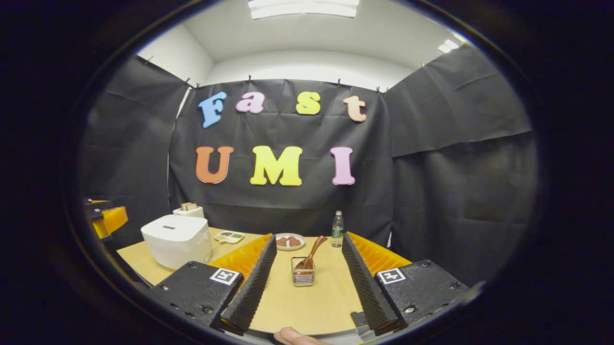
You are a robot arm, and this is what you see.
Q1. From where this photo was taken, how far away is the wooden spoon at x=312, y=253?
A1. Approximately 470 mm.

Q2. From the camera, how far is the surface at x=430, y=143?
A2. Somewhere near 719 mm.

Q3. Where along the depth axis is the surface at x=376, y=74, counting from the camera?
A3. The depth is 1286 mm.

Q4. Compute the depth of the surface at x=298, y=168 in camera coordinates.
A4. Close to 1053 mm.

